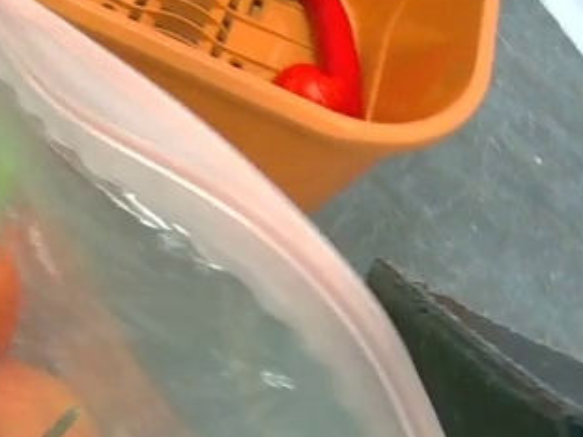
Between the spot at pixel column 383, row 189 and the spot at pixel column 453, row 335, what's the distance?
[A] 132.5 cm [B] 225.0 cm [C] 78.1 cm [D] 46.0 cm
Answer:
[D]
Range to the spot at pixel column 475, row 350?
[A] 31.0 cm [B] 6.2 cm [C] 10.5 cm [D] 18.1 cm
Answer:
[C]
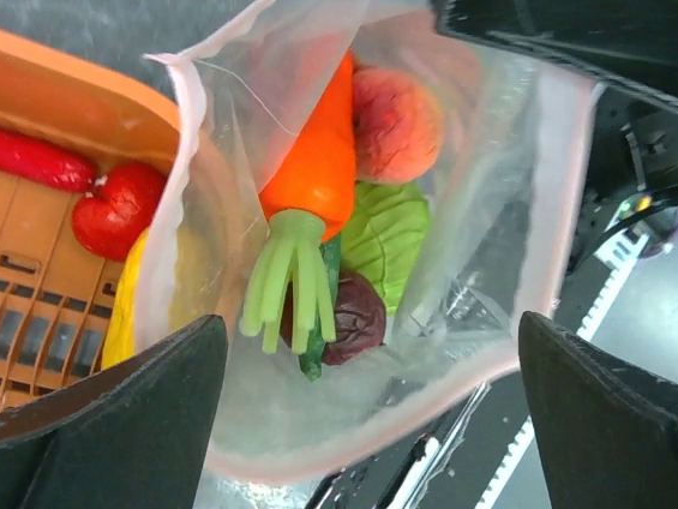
Between the spot at pixel column 166, row 113 and the spot at pixel column 441, row 484, what's the distance?
[A] 64.5 cm [B] 34.1 cm
Answer:
[B]
Range to the spot at pixel column 24, row 504?
[A] 13.2 cm [B] 26.3 cm [C] 6.7 cm
Answer:
[C]
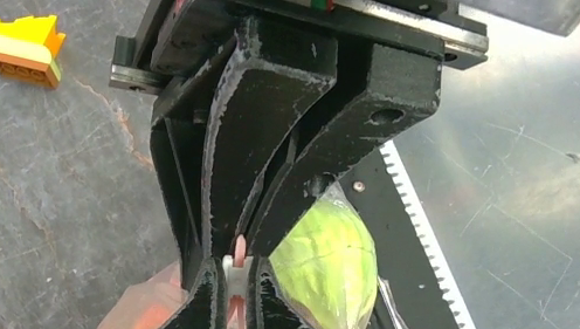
Between the spot at pixel column 391, row 260 and the spot at pixel column 436, row 315, what's the distance?
[A] 1.3 cm [B] 2.9 cm [C] 6.2 cm [D] 13.3 cm
Answer:
[C]
Range to the spot at pixel column 391, row 260?
[A] 214.7 cm [B] 78.1 cm [C] 129.5 cm [D] 47.1 cm
Answer:
[D]
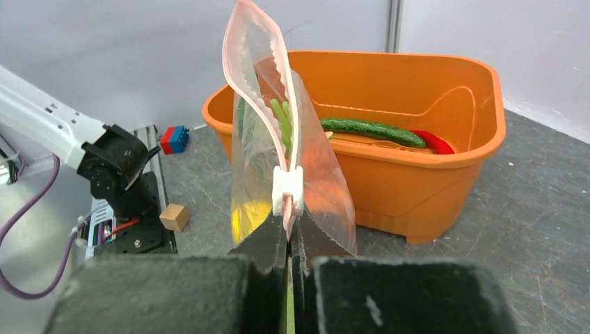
Between the spot at pixel column 410, row 188 and the spot at pixel column 37, row 26, what's the distance?
[A] 72.1 cm [B] 152.2 cm
Answer:
[A]
Range to the spot at pixel column 14, row 144?
[A] 105.0 cm [B] 40.2 cm [C] 24.9 cm [D] 65.0 cm
Answer:
[D]
